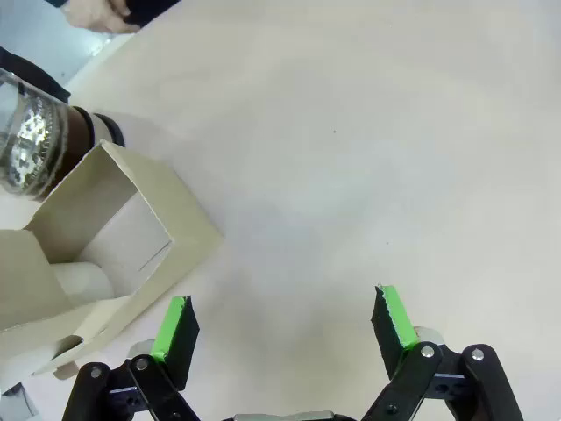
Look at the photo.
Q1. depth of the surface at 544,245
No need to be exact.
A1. ~211 millimetres.

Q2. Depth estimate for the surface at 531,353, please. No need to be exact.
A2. ~204 millimetres.

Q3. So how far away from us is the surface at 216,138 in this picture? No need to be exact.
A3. ~257 millimetres.

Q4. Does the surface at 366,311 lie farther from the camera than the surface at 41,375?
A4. No.

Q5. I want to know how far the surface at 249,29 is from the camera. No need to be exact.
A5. ~262 millimetres.

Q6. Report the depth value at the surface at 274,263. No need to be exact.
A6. ~243 millimetres.

